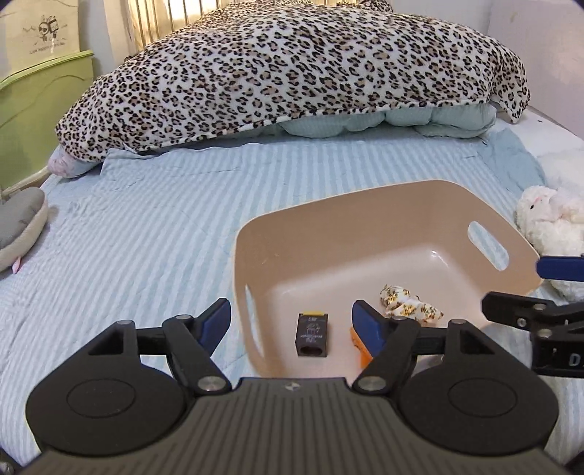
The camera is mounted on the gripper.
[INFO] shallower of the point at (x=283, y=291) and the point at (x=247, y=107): the point at (x=283, y=291)
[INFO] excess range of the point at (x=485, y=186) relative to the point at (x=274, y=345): 20cm
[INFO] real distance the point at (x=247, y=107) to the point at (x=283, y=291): 51cm
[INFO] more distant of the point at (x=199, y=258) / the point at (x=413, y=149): the point at (x=413, y=149)
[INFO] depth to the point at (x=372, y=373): 6cm
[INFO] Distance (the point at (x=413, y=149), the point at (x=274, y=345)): 58cm
